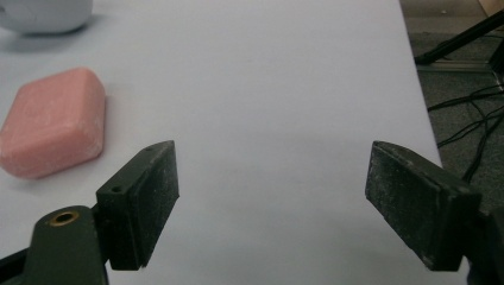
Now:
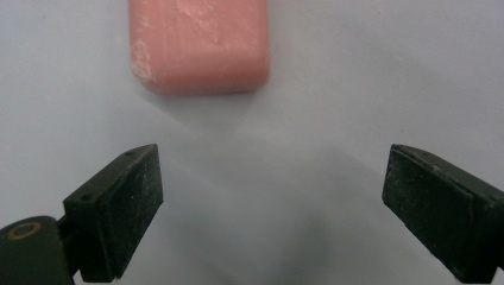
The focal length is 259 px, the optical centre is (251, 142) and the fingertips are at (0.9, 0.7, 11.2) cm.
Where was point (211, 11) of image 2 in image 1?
[47, 112]
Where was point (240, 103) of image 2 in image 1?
[87, 170]
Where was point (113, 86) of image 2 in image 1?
out of view
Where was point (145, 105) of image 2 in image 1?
[13, 193]
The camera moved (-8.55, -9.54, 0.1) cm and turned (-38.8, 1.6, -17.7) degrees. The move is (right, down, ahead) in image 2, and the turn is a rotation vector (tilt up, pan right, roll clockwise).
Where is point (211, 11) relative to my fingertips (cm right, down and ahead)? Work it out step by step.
In image 1: (47, 112)
Lens distortion: small
Without the rotation = (47, 112) rotated by (38.8, -1.6, 17.7) degrees = (-22, -248)
Parallax in y = -248 − 11 = -259 px
Pixels from centre = -248 − 142 = -390 px
Depth = (focal length × move down − pixels from centre × move ahead) ÷ parallax = (259 × (-9.54) − (-390) × 0.1) ÷ (-259) = (-2470.86 − (-39)) ÷ (-259) = -2431.86 ÷ (-259) = 9.4 cm
Right of the camera = (x − centre x) × depth ÷ focal length = (211 − 251) × 9.4 ÷ 259 = -1.5 cm
Down from the camera = (y − centre y) × depth ÷ focal length = (11 − 142) × 9.4 ÷ 259 = -4.8 cm
Offset = (right, down, depth) − fingertips = (-1.5, -4.8, 9.4) − (0.9, 0.7, 11.2) = (-2.4, -5.5, -1.8) cm
Is that point where the fingertips would close? no
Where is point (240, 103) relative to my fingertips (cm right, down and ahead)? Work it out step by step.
In image 1: (87, 170)
Lens distortion: small
Without the rotation = (87, 170) rotated by (38.8, -1.6, 17.7) degrees = (62, -99)
Parallax in y = -99 − 103 = -202 px
Pixels from centre = -99 − 142 = -241 px
Depth = (focal length × move down − pixels from centre × move ahead) ÷ parallax = (259 × (-9.54) − (-241) × 0.1) ÷ (-202) = (-2470.86 − (-24.1)) ÷ (-202) = -2446.76 ÷ (-202) = 12.1 cm
Right of the camera = (x − centre x) × depth ÷ focal length = (240 − 251) × 12.1 ÷ 259 = -0.5 cm
Down from the camera = (y − centre y) × depth ÷ focal length = (103 − 142) × 12.1 ÷ 259 = -1.8 cm
Offset = (right, down, depth) − fingertips = (-0.5, -1.8, 12.1) − (0.9, 0.7, 11.2) = (-1.4, -2.5, 0.9) cm
Is that point where the fingertips would close? no
